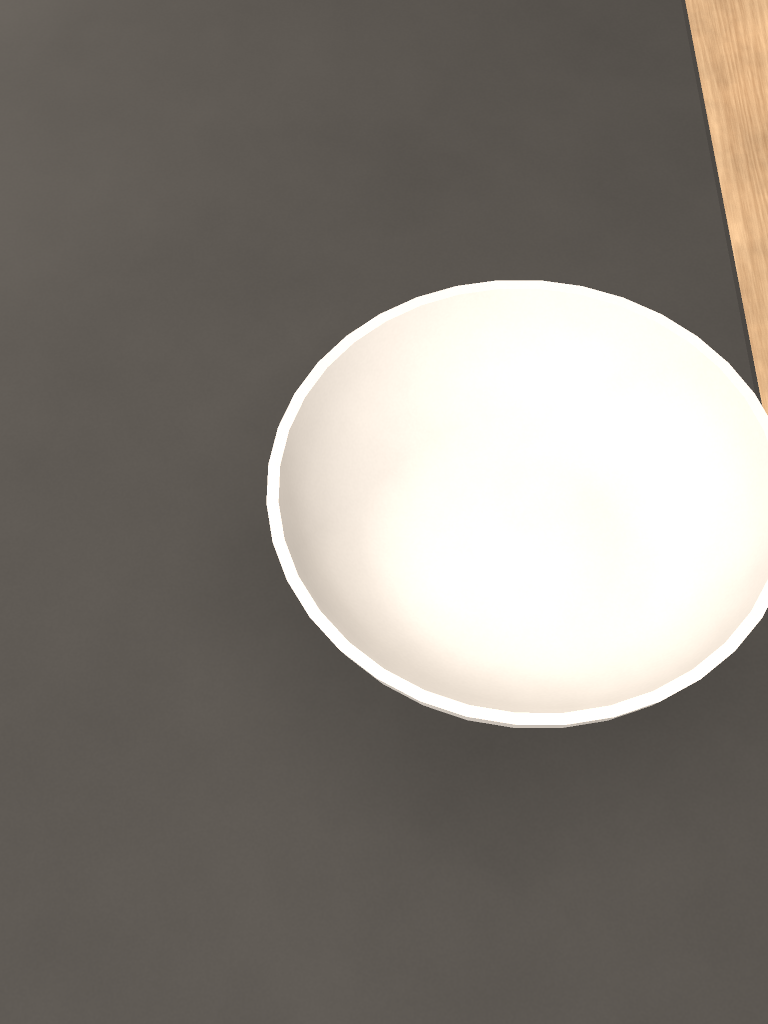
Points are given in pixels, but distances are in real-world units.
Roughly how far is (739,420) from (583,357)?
48 millimetres

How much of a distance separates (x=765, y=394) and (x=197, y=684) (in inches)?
40.69

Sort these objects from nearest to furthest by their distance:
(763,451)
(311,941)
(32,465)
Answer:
(311,941) → (763,451) → (32,465)

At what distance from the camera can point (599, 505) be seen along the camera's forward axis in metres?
0.43

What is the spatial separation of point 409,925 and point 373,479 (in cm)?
11.9

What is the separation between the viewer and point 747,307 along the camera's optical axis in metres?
1.42

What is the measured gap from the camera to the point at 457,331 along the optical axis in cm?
44.1

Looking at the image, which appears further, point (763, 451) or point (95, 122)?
point (95, 122)

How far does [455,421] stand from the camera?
446 millimetres

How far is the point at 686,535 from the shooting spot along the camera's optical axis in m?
0.42

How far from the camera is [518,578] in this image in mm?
424

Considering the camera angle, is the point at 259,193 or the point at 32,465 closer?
the point at 32,465

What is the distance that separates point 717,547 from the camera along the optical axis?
41.7cm

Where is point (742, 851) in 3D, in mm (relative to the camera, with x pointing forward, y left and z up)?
(389, -85, -81)

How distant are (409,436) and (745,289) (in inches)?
41.24

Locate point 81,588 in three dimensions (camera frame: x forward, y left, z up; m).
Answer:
(0.427, 0.079, -0.020)

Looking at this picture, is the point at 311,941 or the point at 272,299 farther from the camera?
the point at 272,299

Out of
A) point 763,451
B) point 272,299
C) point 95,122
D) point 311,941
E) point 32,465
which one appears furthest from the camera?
point 95,122

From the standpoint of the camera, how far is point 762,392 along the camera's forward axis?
136.9 cm

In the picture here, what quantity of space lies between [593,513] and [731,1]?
4.332 feet

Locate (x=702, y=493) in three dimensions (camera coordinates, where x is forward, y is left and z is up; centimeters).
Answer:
(42.6, -8.3, 0.5)

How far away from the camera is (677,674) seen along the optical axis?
386 mm

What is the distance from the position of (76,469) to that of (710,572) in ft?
0.56
